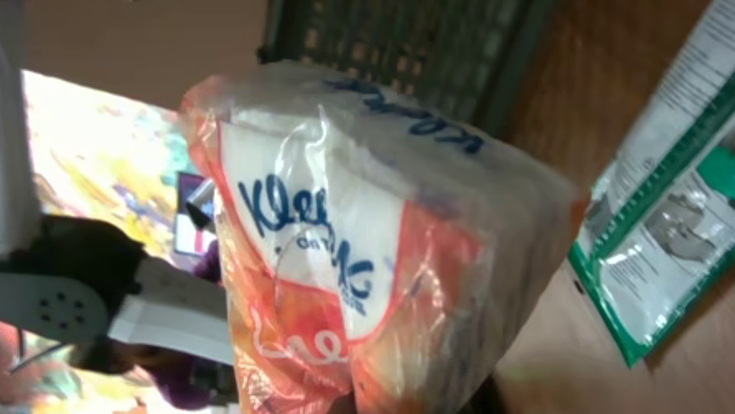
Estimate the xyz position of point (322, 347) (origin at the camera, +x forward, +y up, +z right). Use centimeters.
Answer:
(10.7, -2.8, -0.9)

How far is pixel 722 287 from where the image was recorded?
307 millimetres

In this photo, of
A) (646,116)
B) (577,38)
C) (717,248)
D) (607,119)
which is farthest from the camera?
(577,38)

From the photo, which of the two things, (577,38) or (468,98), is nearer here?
(577,38)

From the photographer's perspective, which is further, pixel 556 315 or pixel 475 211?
pixel 556 315

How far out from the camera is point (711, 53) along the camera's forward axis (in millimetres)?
332

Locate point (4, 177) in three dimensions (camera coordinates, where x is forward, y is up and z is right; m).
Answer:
(0.384, 0.020, -0.253)

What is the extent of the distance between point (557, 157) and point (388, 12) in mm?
221

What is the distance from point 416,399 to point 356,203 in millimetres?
32

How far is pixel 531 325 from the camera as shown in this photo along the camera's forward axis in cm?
49.2

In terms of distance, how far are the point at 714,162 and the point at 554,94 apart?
23.7cm

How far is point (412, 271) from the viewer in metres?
0.08

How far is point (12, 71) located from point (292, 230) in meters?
0.35

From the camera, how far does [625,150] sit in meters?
0.39

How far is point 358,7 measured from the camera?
53.6 cm

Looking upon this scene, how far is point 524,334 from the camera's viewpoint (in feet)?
1.64

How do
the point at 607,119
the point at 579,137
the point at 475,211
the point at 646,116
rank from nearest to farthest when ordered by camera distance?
the point at 475,211, the point at 646,116, the point at 607,119, the point at 579,137

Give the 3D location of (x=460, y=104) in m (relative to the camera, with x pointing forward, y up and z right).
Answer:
(0.607, 0.115, 0.107)

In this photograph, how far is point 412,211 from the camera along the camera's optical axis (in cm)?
7.9

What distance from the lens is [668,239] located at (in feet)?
1.09

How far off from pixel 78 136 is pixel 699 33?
121.44 inches

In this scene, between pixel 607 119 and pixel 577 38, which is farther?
pixel 577 38

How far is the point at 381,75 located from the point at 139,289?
0.32 meters
